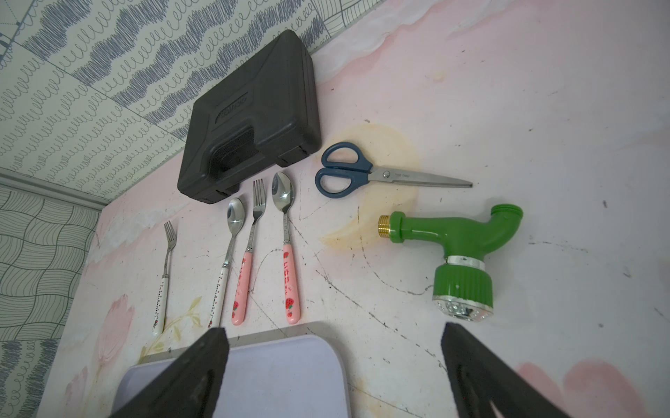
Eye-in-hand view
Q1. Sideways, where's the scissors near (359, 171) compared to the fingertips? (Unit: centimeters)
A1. 3.0 centimeters to the right

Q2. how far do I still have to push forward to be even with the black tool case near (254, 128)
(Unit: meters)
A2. about 0.249 meters

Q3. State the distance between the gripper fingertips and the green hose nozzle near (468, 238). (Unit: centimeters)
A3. about 13.4 centimeters

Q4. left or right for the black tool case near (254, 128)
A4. left

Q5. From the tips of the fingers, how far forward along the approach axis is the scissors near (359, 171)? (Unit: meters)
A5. about 0.194 meters

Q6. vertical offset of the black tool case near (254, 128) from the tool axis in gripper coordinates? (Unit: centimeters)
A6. 3.6 centimeters up

